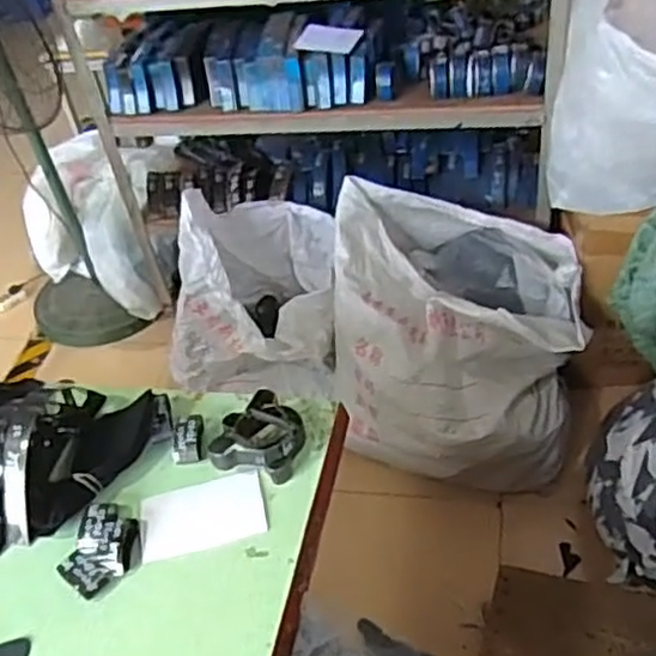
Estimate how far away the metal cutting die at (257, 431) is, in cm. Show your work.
Opposite edges: (265, 389), (232, 469)
Physical span ~ 11.4 cm
Span in pixels = sqrt((265 - 232)**2 + (469 - 389)**2) = 87 px
Focal length ~ 760 px
Distance from the camera = focal length * physical span / span in pixels = 760 * 11.4 / 87 = 99.6 cm
